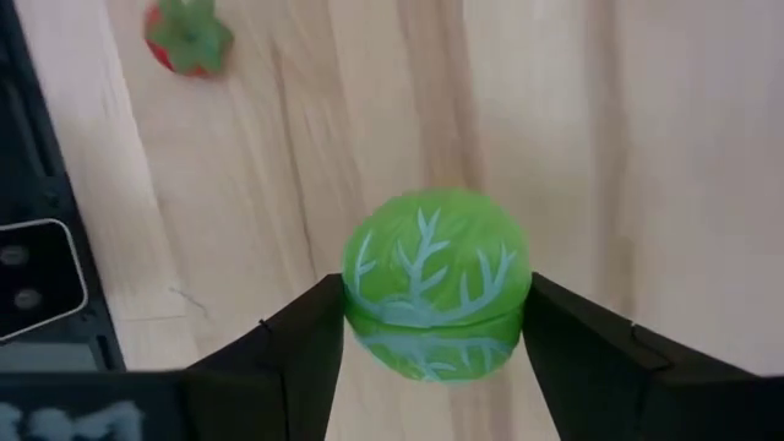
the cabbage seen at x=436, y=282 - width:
4.5 centimetres
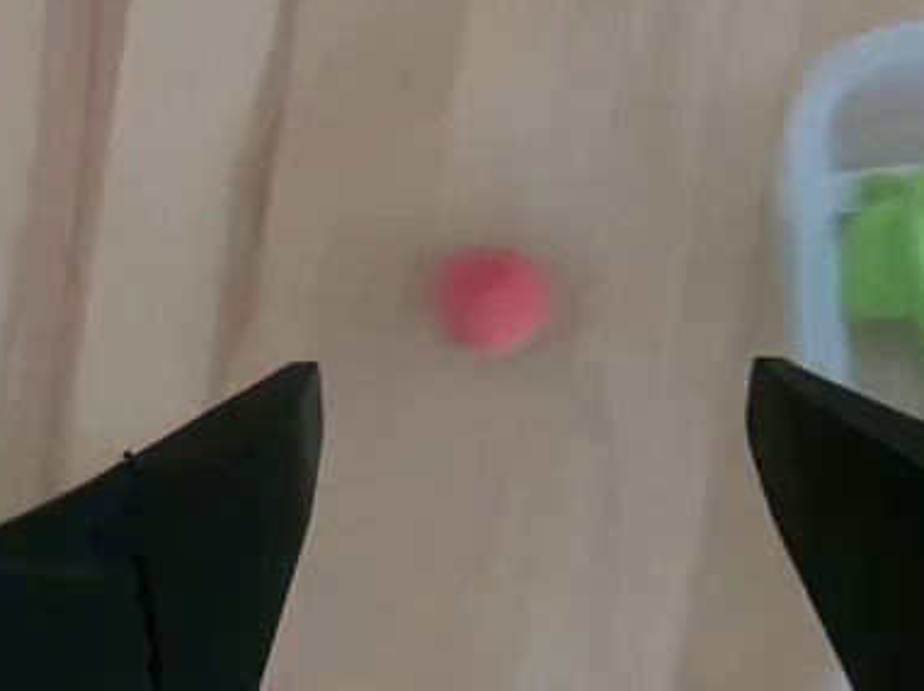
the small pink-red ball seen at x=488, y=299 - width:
3.4 centimetres
